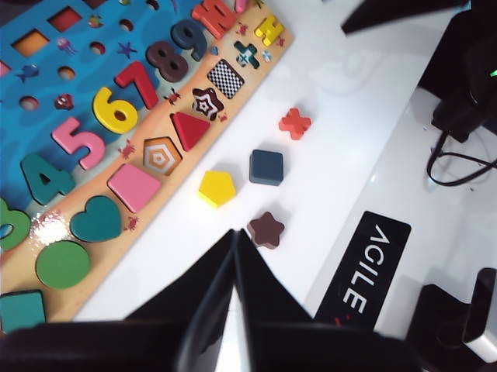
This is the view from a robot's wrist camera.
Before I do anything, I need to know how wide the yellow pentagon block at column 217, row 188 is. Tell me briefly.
It's about 41 millimeters across.

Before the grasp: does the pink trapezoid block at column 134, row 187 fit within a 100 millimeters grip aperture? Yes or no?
yes

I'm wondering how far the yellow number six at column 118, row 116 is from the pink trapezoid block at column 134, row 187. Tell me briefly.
roughly 77 millimeters

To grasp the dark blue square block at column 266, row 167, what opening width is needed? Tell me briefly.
Just about 40 millimeters.

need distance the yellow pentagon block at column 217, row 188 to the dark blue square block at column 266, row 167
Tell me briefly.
Looks like 66 millimeters.

